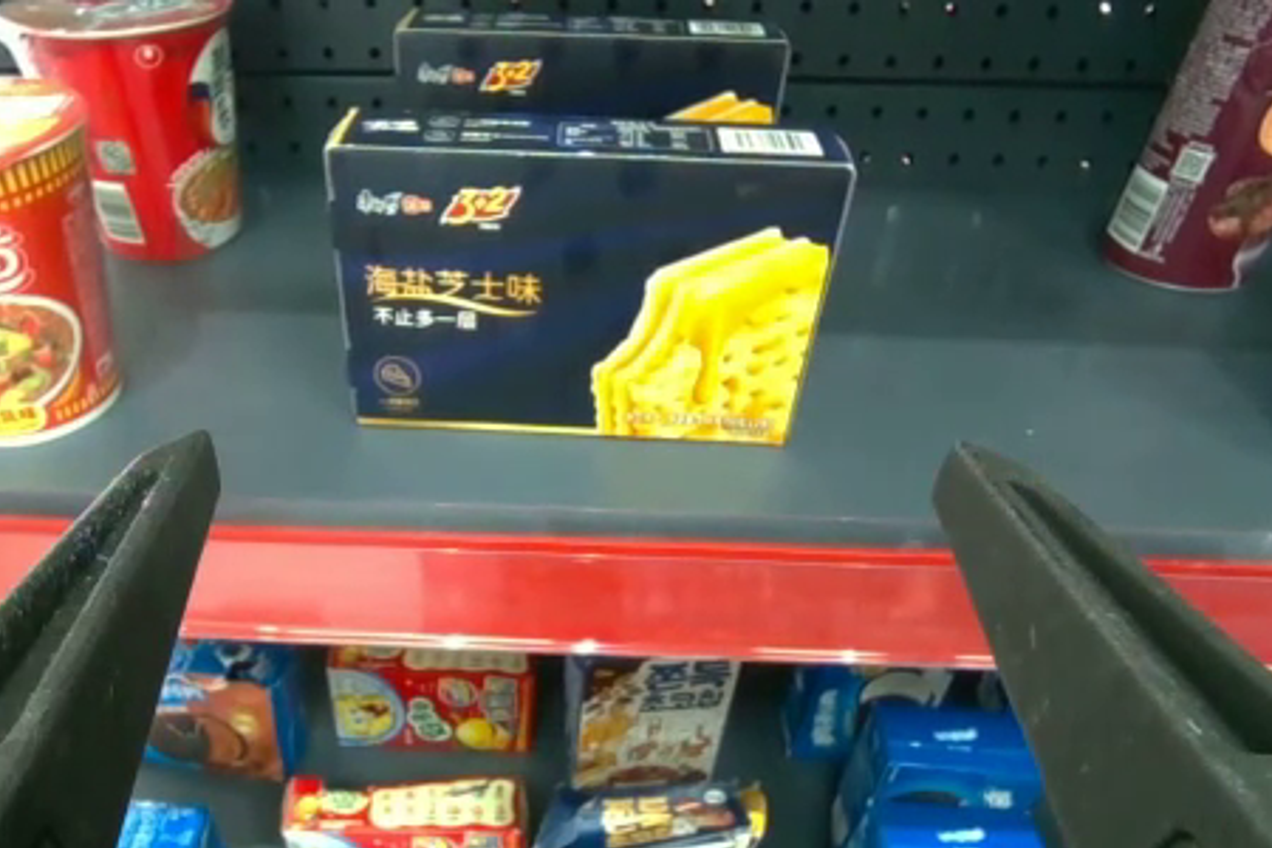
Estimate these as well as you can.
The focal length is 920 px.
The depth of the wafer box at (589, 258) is 271 millimeters.
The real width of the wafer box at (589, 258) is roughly 95 millimeters.
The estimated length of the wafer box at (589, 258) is 146 millimeters.
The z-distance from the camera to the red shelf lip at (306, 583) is 281 millimeters.
